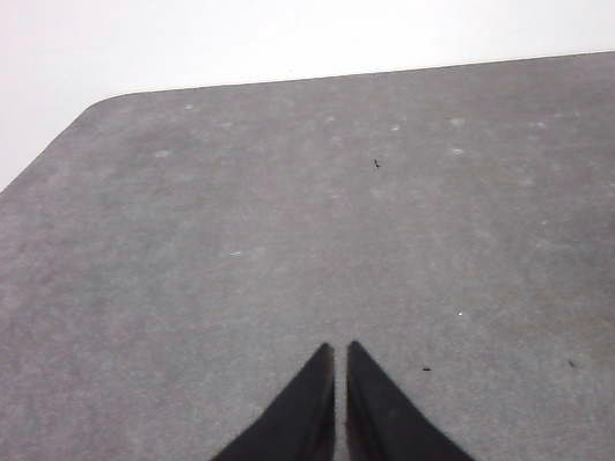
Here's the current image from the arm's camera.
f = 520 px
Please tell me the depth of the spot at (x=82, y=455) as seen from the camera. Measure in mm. 251 mm
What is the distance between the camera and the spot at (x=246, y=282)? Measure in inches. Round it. 14 in
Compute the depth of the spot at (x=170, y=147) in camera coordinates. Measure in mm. 557 mm
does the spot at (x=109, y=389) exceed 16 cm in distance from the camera yes
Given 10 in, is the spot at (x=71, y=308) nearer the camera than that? no
